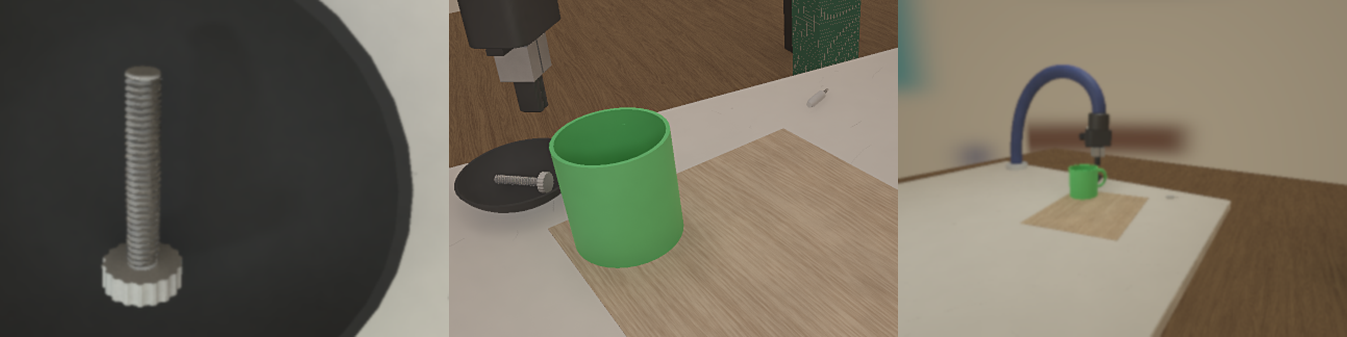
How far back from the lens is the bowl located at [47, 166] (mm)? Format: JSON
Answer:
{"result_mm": 163}
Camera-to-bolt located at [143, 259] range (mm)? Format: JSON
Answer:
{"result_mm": 157}
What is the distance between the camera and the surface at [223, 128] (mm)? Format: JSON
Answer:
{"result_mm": 155}
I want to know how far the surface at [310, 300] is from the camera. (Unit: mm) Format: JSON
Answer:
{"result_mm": 160}
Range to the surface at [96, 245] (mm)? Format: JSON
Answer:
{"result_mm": 172}
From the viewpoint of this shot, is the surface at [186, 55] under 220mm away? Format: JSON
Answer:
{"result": true}
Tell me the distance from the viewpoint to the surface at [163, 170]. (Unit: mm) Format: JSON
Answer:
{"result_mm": 161}
